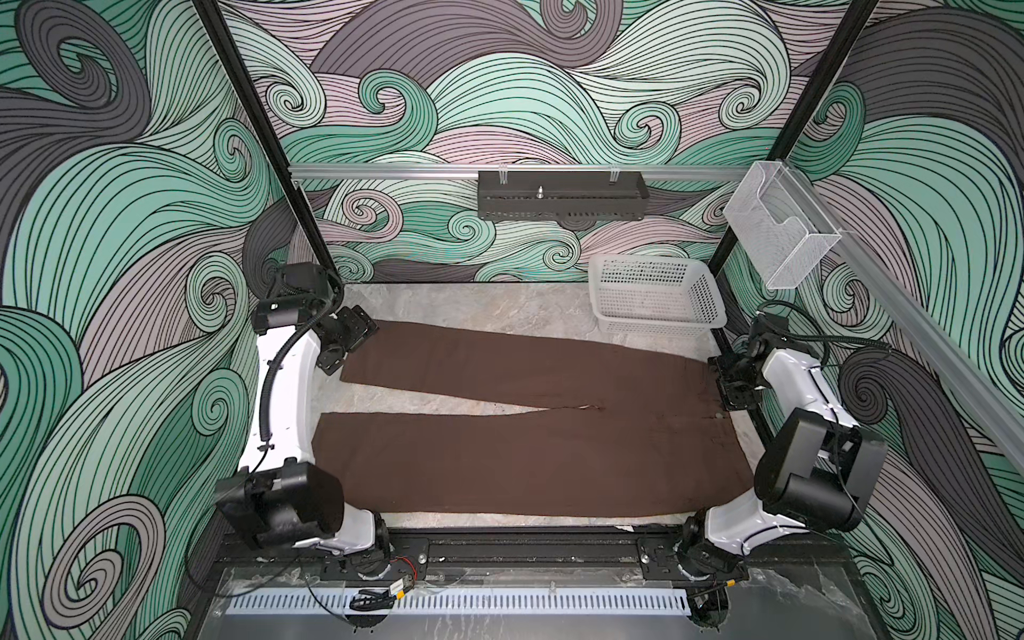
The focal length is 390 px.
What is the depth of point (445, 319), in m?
1.161
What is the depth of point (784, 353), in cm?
60.5
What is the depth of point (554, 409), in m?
0.964
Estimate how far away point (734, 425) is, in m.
0.924
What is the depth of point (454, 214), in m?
1.109
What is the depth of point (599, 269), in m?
1.210
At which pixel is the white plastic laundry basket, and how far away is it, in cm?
(630, 296), 121.6 cm
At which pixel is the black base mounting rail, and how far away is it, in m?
(657, 550), 0.753 m
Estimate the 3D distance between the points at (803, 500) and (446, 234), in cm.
99.0
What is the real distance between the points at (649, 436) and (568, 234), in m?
0.609
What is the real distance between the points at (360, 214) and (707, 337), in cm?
105.5
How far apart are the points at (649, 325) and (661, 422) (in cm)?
26.0
